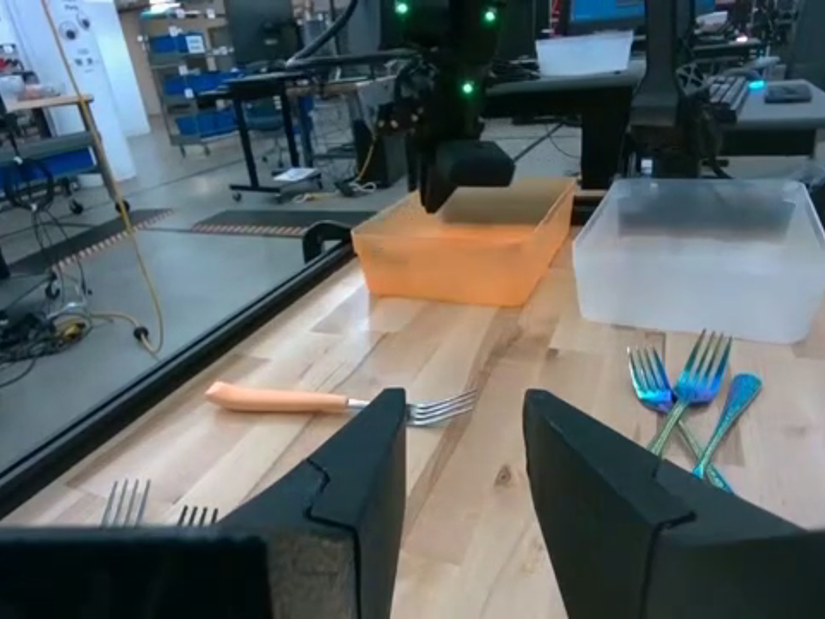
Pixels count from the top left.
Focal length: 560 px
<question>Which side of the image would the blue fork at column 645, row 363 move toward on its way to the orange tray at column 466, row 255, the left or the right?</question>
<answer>Left</answer>
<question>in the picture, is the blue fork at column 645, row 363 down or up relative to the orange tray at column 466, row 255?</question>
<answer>Down</answer>
